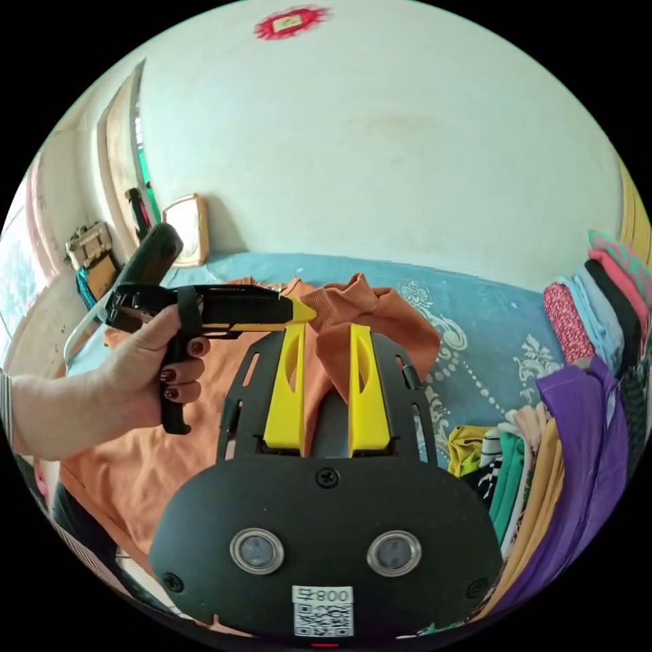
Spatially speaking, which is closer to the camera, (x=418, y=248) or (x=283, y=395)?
(x=283, y=395)

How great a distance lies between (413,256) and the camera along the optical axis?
0.605m

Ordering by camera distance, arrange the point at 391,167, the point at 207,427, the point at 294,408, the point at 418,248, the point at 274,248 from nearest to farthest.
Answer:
the point at 294,408 < the point at 207,427 < the point at 391,167 < the point at 418,248 < the point at 274,248

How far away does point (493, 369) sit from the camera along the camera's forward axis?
315 mm

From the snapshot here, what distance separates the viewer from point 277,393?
0.242ft

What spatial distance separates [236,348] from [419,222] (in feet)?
2.137

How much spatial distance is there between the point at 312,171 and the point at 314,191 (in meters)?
0.073

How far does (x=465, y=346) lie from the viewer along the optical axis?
36.5cm

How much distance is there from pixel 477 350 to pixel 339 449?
1.200 ft

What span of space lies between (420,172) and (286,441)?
27.46 inches

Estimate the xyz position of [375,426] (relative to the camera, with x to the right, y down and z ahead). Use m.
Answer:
(0.018, 0.035, 0.063)

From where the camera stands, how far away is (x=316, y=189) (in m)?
0.538

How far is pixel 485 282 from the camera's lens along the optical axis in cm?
53.2

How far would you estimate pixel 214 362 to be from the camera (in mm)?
360

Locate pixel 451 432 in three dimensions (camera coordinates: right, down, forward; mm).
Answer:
(198, 162, 237)

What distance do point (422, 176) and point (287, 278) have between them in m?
0.541

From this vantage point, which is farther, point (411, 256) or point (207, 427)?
point (411, 256)

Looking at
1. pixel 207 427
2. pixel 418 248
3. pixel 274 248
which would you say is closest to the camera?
pixel 207 427

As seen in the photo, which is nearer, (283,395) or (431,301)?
(283,395)

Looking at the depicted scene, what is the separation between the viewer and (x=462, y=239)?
1.654 ft

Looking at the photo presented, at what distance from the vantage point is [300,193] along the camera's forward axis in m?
0.559

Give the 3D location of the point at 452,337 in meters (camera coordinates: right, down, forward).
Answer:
(0.292, 0.015, 0.385)

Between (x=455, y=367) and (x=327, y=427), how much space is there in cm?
27.9
